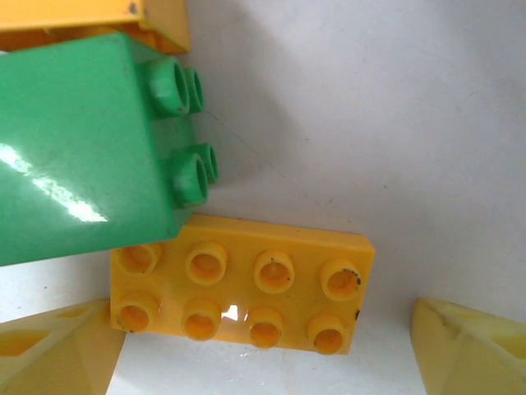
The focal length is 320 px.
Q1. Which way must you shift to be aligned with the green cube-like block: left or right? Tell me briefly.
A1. Looks like left.

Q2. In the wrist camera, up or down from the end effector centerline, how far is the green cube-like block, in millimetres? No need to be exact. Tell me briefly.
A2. Nudge it 54mm up.

